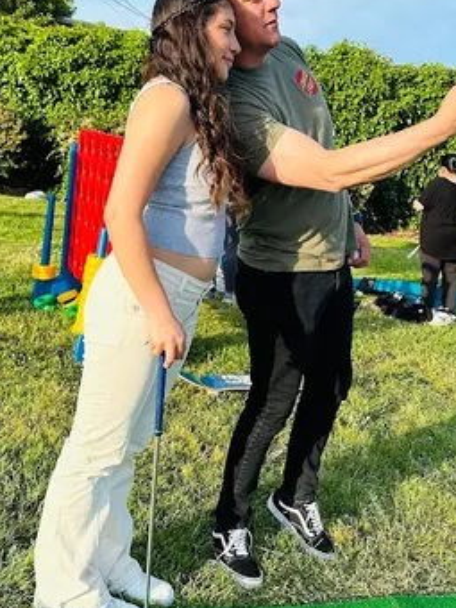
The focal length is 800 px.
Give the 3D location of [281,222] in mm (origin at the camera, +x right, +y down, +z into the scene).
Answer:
(179, -272, 2666)

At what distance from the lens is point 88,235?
20.1 ft

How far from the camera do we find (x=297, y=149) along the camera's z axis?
2.23 metres

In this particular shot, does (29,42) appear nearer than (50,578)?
No

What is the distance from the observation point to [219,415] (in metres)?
4.40

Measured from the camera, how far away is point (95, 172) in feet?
19.5

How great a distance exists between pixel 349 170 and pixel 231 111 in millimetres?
389

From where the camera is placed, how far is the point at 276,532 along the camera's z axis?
325 cm

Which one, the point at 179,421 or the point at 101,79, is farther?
the point at 101,79

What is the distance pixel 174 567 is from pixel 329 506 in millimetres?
917

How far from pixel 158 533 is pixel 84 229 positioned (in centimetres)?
342

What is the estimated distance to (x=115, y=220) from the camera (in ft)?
6.55

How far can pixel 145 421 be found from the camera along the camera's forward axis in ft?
7.69

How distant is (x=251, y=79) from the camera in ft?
7.87

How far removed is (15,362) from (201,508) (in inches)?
77.0

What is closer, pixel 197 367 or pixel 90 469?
pixel 90 469

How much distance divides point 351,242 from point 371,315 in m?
4.65

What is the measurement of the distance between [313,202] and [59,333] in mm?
3205

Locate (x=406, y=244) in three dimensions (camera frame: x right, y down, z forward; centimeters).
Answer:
(294, -99, 1316)

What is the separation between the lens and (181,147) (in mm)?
2074

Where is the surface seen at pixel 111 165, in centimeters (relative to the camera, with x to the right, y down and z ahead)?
(-86, -103, 590)

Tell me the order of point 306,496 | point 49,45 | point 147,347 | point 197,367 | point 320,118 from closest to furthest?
point 147,347
point 320,118
point 306,496
point 197,367
point 49,45

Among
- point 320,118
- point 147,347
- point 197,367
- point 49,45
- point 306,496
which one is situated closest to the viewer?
point 147,347
